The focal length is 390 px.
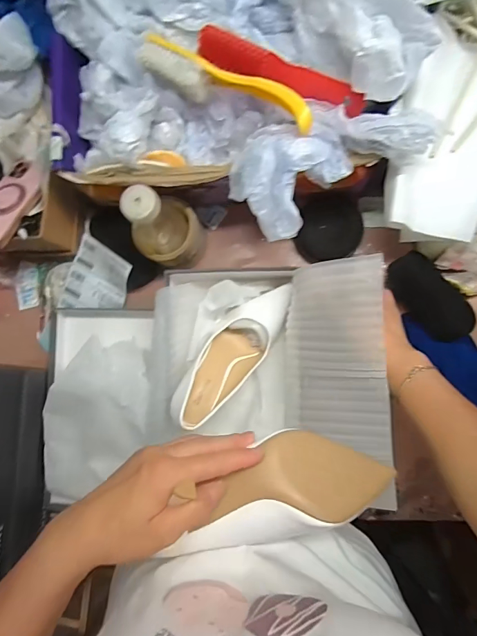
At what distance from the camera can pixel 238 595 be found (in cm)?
27.7

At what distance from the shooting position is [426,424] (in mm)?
394

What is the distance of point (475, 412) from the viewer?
383 mm

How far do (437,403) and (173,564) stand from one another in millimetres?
291

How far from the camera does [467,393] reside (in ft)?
1.637

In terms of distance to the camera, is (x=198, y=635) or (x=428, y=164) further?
(x=428, y=164)

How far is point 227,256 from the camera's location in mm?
591

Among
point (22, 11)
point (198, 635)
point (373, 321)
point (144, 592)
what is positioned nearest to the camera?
point (198, 635)

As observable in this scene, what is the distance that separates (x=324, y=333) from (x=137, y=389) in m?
0.244

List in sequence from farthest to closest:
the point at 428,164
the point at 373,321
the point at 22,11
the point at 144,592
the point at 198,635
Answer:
the point at 22,11 > the point at 428,164 > the point at 373,321 > the point at 144,592 > the point at 198,635

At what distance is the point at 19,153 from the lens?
1.783ft

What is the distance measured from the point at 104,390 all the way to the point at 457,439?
15.19 inches

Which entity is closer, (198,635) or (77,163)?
(198,635)

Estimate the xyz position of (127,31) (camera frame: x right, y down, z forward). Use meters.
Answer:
(-0.134, -0.343, 0.465)

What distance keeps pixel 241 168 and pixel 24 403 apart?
0.419 meters

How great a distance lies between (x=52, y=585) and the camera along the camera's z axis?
0.257 m

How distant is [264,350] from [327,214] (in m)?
0.204

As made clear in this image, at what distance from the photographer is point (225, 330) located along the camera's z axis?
0.545 m

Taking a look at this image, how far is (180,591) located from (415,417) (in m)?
0.276

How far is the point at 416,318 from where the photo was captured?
52.7cm

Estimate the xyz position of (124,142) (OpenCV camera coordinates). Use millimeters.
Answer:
(-128, -196, 433)

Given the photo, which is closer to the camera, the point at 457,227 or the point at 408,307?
the point at 457,227

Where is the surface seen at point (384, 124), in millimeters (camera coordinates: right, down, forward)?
(143, -191, 397)
